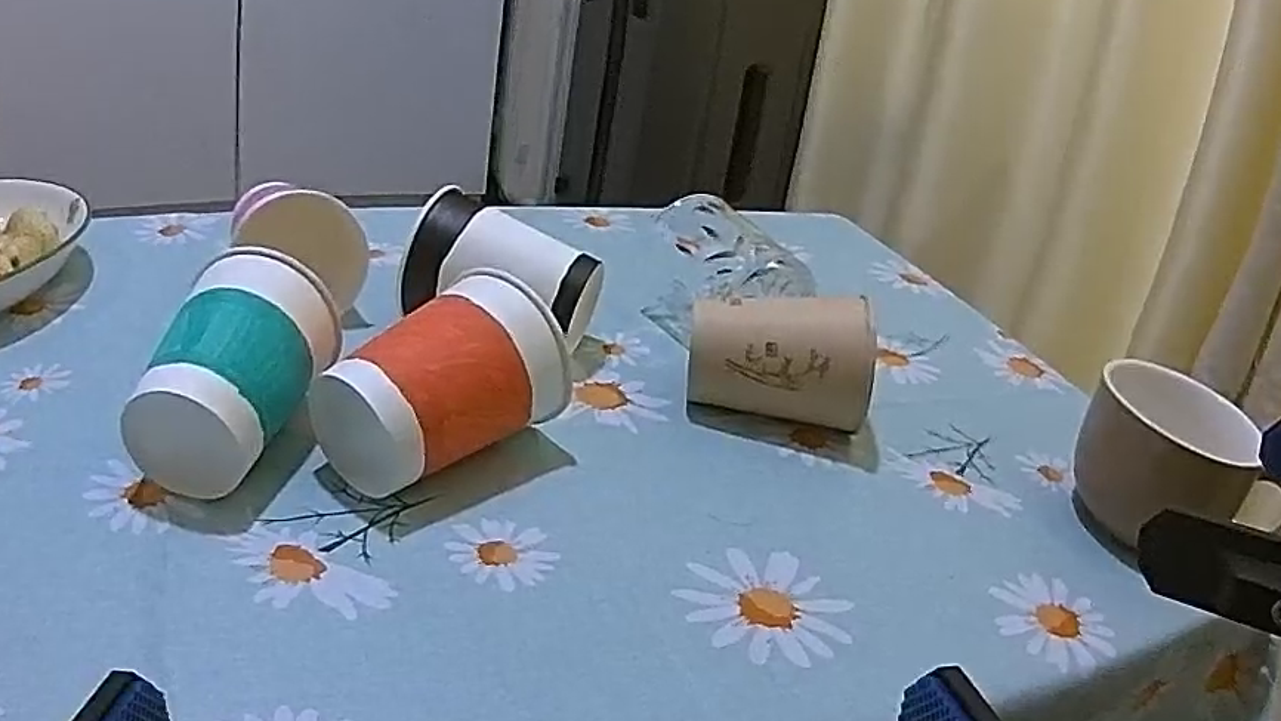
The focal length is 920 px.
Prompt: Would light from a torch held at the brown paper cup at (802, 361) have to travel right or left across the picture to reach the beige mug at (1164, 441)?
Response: right

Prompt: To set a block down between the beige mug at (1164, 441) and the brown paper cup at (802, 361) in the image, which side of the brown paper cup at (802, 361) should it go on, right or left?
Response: right

